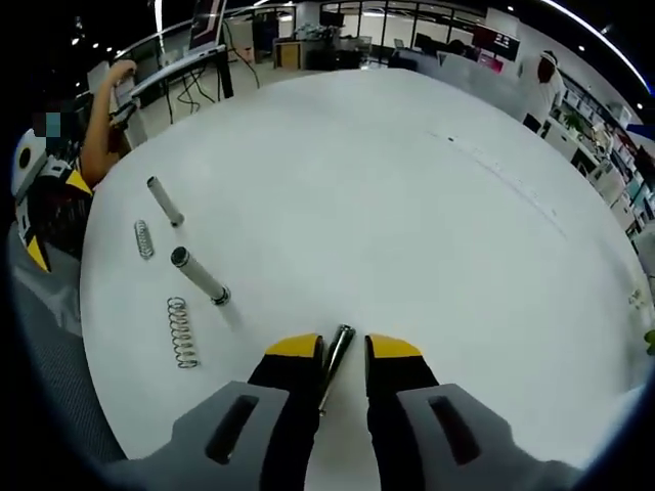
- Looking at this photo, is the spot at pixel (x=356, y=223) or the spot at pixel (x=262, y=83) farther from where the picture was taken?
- Probably the spot at pixel (x=262, y=83).
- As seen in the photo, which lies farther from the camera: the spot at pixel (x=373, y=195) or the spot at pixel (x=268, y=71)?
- I think the spot at pixel (x=268, y=71).
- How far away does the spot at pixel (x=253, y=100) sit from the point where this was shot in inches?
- I'd estimate 15.3 inches.
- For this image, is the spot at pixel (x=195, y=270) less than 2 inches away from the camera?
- No
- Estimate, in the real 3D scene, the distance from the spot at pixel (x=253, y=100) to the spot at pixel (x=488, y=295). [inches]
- I get 21.2 inches.
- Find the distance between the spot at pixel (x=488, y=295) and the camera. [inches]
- Somewhere near 5.6 inches.
